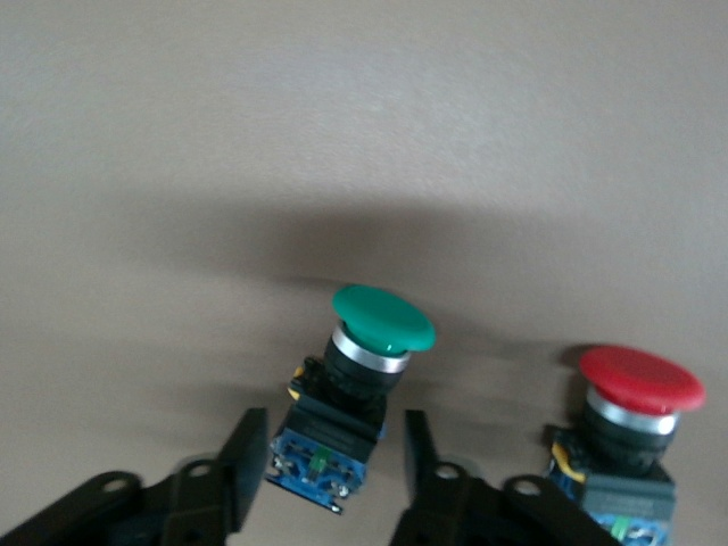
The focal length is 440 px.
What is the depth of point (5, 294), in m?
0.182
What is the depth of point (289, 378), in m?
0.184
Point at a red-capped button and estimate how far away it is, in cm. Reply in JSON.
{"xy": [640, 381], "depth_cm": 15.0}
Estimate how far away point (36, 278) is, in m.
0.180
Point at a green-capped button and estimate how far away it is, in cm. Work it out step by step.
Position in the image: (382, 323)
Opposite edges: (333, 298), (430, 347)
Apparent span = sqrt((430 - 333)^2 + (347 - 298)^2) = 109 px
True span: about 3.8 cm
Depth = focal length * true span / apparent span = 440 * 3.8 / 109 = 15.3 cm
